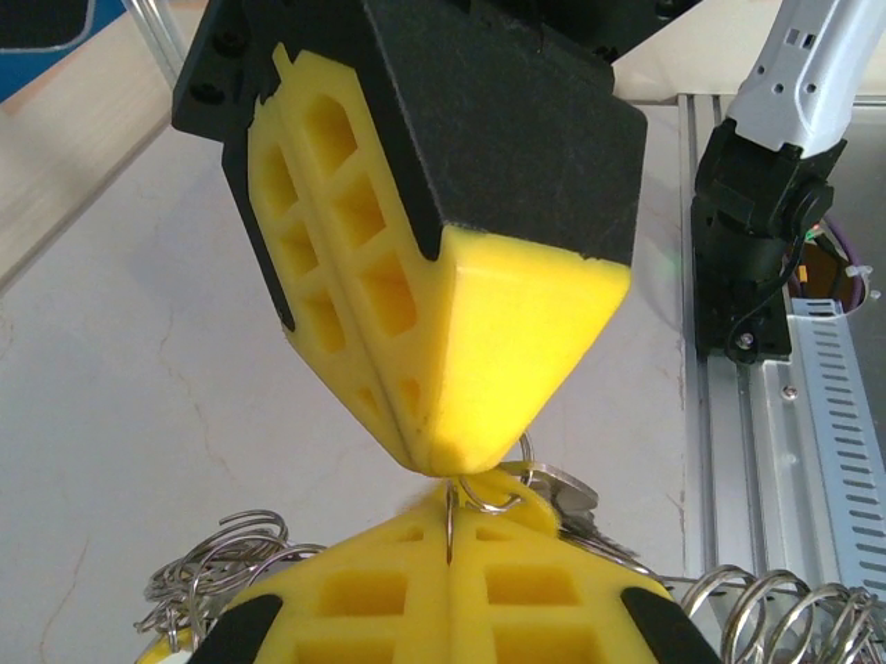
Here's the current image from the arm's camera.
is the perforated metal strip left of the jaws
True or false?
false

If the hand keeps moving straight where it points, how far until the fingertips are level with the perforated metal strip?
226mm

